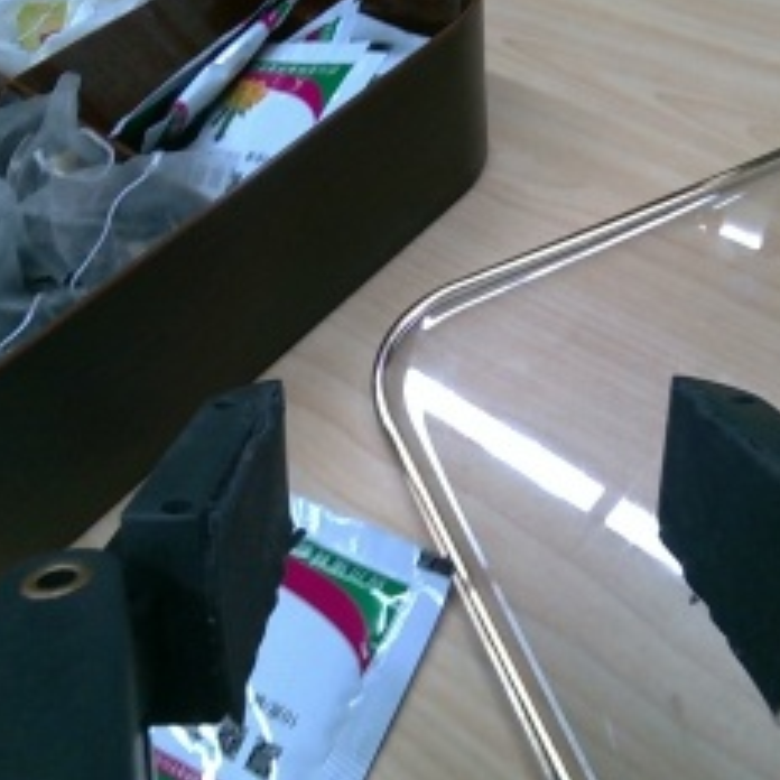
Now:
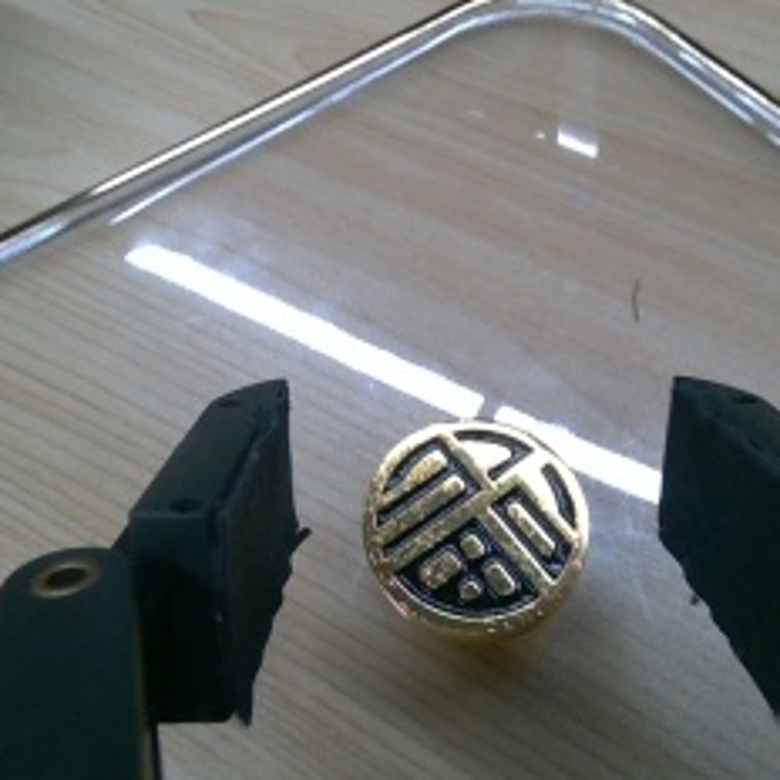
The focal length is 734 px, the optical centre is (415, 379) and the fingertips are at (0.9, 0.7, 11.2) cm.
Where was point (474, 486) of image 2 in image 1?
out of view
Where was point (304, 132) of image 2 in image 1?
[772, 188]
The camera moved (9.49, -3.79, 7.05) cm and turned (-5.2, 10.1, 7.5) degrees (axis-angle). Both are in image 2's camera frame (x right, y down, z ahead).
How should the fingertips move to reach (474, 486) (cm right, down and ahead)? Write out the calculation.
In image 1: out of view, so can't triangulate
Depth by eye ≈ 9.2 cm
Right of the camera = (x - centre x) · depth / focal length = (474 - 415) · 9.2 / 734 = 0.7 cm
Down from the camera = (y - centre y) · depth / focal length = (486 - 379) · 9.2 / 734 = 1.3 cm
Offset = (right, down, depth) - fingertips = (0.7, 1.3, 9.2) - (0.9, 0.7, 11.2) = (-0.2, 0.6, -2.0) cm
Is that point where the fingertips would close? yes
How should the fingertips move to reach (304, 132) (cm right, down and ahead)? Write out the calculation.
In image 1: (772, 188)
Lens distortion: small
Without the rotation = (772, 188) rotated by (5.2, -10.1, -7.5) degrees = (601, 94)
Disparity in x = 601 - 304 = 297 px
Pixels from centre = 601 - 415 = 186 px
Depth = (focal length · move right - pixels from centre · move ahead) / disparity = (734 · 9.49 - 186 · 7.05) / 297 = (6965.66 - 1311.3) / 297 = 5654.36 / 297 = 19.0 cm
Right of the camera = (x - centre x) · depth / focal length = (304 - 415) · 19.0 / 734 = -2.9 cm
Down from the camera = (y - centre y) · depth / focal length = (132 - 379) · 19.0 / 734 = -6.4 cm
Offset = (right, down, depth) - fingertips = (-2.9, -6.4, 19.0) - (0.9, 0.7, 11.2) = (-3.8, -7.1, 7.8) cm
Is that point where the fingertips would close? no
